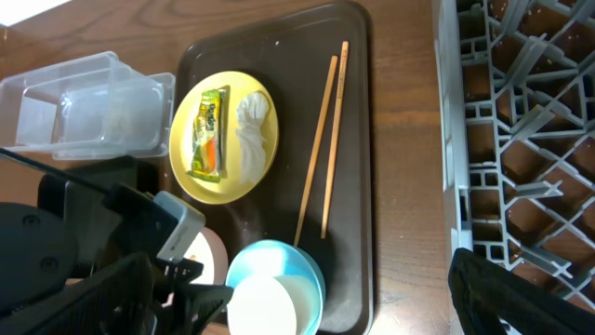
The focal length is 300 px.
How much further along its pointing direction must the tool tip go to reach the level of the black tray at (280, 49) in inches? Roughly is fine. Answer: 14 in
Which way should you move, and how far in each direction, so you point directly at the black tray at (280, 49) in inches? Roughly is fine. Answer: Left by 1 in; up by 2 in
What lateral offset separates the chopstick at (333, 59) from the gripper's fingertips in inches? Roughly is fine. Answer: Right by 2 in
From the tips of the fingers, how far is it to the plate at (216, 194) in inches? Roughly is fine. Answer: 14 in
Give me the range from the camera to the chopstick at (333, 59). In inches, please. Roughly is fine. Answer: 14 in
